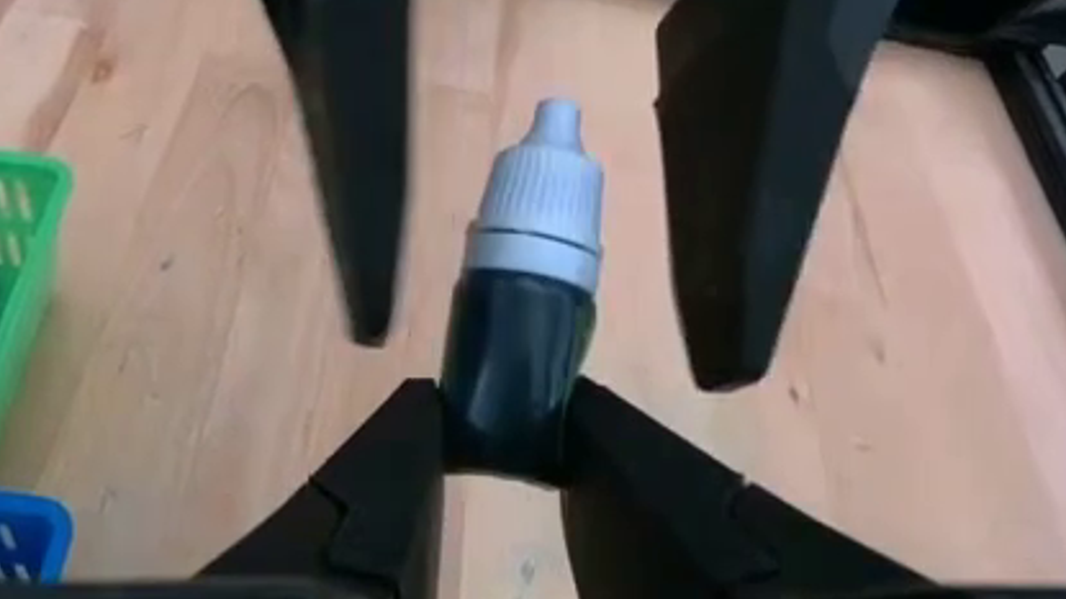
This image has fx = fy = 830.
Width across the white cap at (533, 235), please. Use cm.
about 1.4 cm

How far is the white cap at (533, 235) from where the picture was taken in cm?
about 9.9 cm

